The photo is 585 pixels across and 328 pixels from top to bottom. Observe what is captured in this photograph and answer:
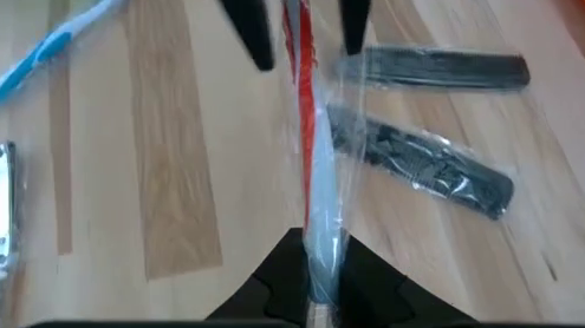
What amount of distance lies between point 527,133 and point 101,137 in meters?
0.28

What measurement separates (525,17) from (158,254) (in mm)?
298

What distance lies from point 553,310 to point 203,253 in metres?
0.20

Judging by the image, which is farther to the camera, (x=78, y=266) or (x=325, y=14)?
(x=325, y=14)

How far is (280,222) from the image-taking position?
0.752ft

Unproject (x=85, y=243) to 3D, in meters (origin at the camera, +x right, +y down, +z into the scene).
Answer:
(-0.125, 0.048, 0.227)

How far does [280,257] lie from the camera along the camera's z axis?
8.2 centimetres

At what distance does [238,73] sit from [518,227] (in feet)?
0.66

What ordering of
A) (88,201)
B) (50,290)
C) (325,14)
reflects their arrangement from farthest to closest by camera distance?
(325,14) > (88,201) > (50,290)

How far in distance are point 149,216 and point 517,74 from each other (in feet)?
0.84

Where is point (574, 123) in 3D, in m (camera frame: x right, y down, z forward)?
(0.180, -0.026, 0.249)

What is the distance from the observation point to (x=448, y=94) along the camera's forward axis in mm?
259

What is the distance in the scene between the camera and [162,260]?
22.2 centimetres

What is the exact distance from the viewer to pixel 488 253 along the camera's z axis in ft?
0.72

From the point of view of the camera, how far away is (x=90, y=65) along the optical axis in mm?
275

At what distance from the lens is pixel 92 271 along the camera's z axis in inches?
8.67

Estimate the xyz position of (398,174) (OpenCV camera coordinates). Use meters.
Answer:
(0.065, 0.006, 0.239)

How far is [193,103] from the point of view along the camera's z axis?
261 mm

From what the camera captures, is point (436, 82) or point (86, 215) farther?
point (436, 82)

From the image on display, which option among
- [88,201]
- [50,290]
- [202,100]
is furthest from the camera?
[202,100]

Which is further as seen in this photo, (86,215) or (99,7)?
(99,7)

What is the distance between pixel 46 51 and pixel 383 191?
0.25 m

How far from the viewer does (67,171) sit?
0.802ft
